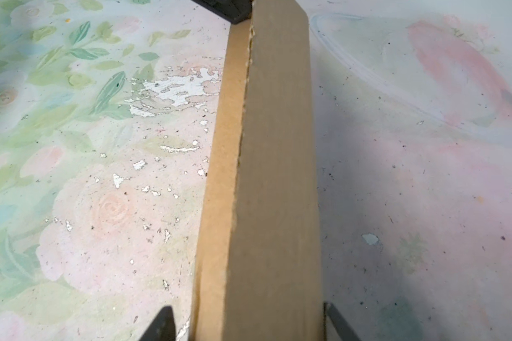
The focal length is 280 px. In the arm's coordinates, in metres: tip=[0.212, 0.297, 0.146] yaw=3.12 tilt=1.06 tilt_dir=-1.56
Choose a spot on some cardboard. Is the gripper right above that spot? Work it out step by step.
Cardboard: at (256, 338)
Going straight down, the gripper lands at: (239, 319)
Offset right in the image: about 0.005 m
Offset up in the image: about -0.006 m
Image right, in the arm's axes = (cos(yaw), sin(yaw)) = (cos(3.12), sin(3.12)) = (-1.000, 0.022)
Image up, in the arm's axes = (-sin(yaw), cos(yaw)) = (-0.022, -1.000)
Move = offset right * image right + offset up * image up = 0.005 * (-1.000, 0.022) + (-0.006) * (-0.022, -1.000) = (-0.005, 0.006) m
New position = tip + move = (0.212, 0.297) + (-0.005, 0.006) = (0.207, 0.303) m
Distance to move = sqrt((-0.005)^2 + 0.006^2) = 0.008 m
Lined up (within 0.02 m)? 0.008 < 0.02, so yes
